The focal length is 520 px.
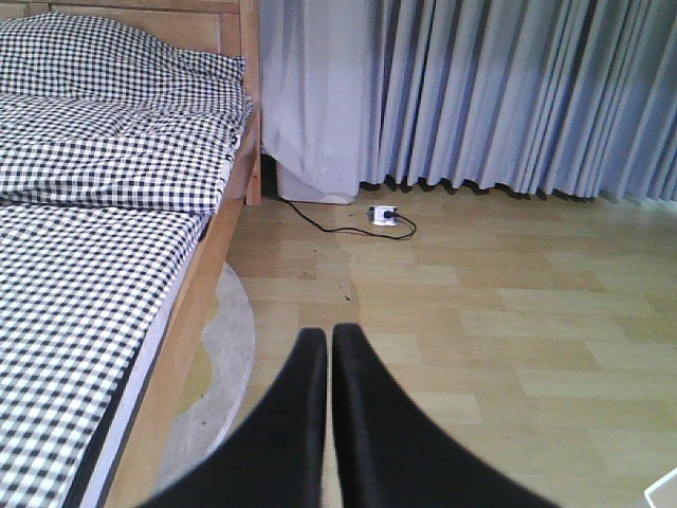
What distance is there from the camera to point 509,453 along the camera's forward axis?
48.19 inches

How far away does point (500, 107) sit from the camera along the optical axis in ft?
7.271

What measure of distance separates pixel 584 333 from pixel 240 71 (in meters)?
1.445

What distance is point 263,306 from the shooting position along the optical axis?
1.629m

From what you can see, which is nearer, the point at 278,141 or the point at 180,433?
the point at 180,433

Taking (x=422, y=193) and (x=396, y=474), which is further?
(x=422, y=193)

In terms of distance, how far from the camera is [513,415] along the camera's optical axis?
132.1 centimetres

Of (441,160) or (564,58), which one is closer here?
(564,58)

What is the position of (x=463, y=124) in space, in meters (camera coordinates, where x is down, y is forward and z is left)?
(-0.463, 2.269, -0.584)

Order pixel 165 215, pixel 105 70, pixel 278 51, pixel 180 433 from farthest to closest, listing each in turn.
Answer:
pixel 278 51 → pixel 105 70 → pixel 180 433 → pixel 165 215

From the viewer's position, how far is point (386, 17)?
2.034 meters

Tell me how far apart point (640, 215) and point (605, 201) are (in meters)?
0.159

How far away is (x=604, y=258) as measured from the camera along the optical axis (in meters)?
2.002

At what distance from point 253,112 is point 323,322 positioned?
0.860 m

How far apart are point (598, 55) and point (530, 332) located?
4.057 feet

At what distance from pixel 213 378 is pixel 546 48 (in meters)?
1.776

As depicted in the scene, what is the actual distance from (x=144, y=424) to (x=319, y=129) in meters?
1.485

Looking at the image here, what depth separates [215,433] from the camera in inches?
47.45

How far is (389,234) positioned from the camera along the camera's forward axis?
81.20 inches

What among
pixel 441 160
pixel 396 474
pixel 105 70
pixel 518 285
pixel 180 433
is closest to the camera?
pixel 396 474

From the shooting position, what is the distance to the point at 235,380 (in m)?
1.346

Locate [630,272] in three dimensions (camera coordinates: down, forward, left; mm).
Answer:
(147, 1928, -1098)

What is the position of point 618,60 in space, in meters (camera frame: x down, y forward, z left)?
(-0.684, 2.120, -1.158)
